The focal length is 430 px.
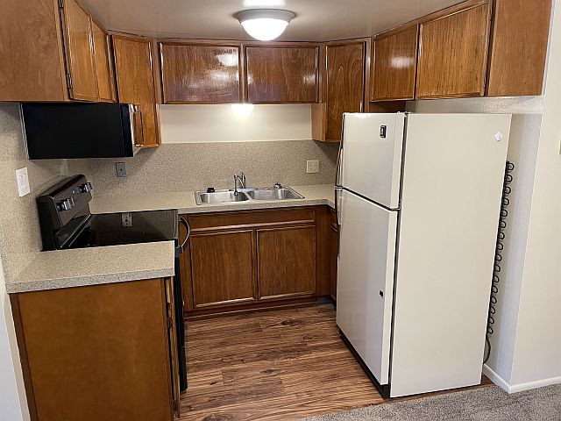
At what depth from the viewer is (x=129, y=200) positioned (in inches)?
130

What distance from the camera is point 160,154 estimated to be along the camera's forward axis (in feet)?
11.2

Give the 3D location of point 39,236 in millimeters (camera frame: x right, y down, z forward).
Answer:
(-1141, 122, 2012)

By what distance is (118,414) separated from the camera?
188 centimetres

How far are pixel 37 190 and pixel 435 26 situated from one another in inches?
89.0

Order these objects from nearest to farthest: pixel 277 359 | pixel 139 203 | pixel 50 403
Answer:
pixel 50 403 < pixel 277 359 < pixel 139 203

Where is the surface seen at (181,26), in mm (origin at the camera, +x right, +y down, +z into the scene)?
(-617, -1138, 2639)

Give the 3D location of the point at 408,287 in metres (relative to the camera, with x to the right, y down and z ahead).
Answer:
(0.65, 0.39, 2.17)

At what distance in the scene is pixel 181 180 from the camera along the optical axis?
3.51 m

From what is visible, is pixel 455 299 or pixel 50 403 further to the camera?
pixel 455 299

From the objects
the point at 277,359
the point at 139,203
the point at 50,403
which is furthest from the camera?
the point at 139,203

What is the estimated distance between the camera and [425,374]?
232cm

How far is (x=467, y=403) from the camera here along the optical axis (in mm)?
2254

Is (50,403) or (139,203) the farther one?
(139,203)

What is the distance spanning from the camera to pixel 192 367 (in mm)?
2619

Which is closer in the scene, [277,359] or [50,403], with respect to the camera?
[50,403]

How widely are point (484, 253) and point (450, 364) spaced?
648 millimetres

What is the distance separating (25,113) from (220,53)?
5.02 ft

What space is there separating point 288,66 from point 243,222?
1.23 m

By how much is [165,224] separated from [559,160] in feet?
6.84

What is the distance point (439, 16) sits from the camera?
233 centimetres

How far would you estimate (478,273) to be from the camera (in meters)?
2.24

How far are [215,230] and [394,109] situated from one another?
5.48ft
